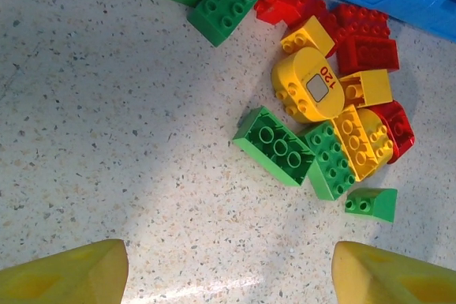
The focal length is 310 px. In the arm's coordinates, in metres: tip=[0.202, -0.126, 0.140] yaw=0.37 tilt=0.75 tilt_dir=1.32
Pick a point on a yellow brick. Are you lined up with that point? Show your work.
Yellow brick: at (368, 88)
Spot straight below the gripper: (138, 214)
Gap right in the image ≈ 0.193 m
Gap up in the image ≈ 0.105 m
Image right, in the arm's axes = (cos(yaw), sin(yaw)) = (cos(0.37), sin(0.37)) = (0.932, 0.362)
Image up, in the arm's axes = (-sin(yaw), cos(yaw)) = (-0.362, 0.932)
Move = gap right × image right + gap up × image up = 0.193 × (0.932, 0.362) + 0.105 × (-0.362, 0.932) = (0.142, 0.168) m
Target = tip + move = (0.202, -0.126) + (0.142, 0.168) = (0.344, 0.042) m
Length of the move = √(0.142² + 0.168²) = 0.220 m
Lined up (within 0.02 m)? 0.220 ≥ 0.02, so no
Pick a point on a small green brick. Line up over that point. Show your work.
Small green brick: at (376, 203)
Spot straight below the gripper: (138, 214)
Gap right in the image ≈ 0.199 m
Gap up in the image ≈ 0.003 m
Image right, in the arm's axes = (cos(yaw), sin(yaw)) = (cos(0.37), sin(0.37)) = (0.932, 0.362)
Image up, in the arm's axes = (-sin(yaw), cos(yaw)) = (-0.362, 0.932)
Move = gap right × image right + gap up × image up = 0.199 × (0.932, 0.362) + 0.003 × (-0.362, 0.932) = (0.184, 0.075) m
Target = tip + move = (0.202, -0.126) + (0.184, 0.075) = (0.386, -0.051) m
Length of the move = √(0.184² + 0.075²) = 0.199 m
Lined up before moving (within 0.02 m)? 0.199 ≥ 0.02, so no
